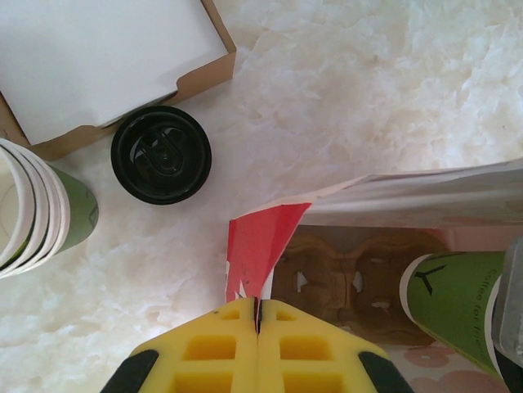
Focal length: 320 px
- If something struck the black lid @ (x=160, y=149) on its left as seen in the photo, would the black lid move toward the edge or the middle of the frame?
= the middle
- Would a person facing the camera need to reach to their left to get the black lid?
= no
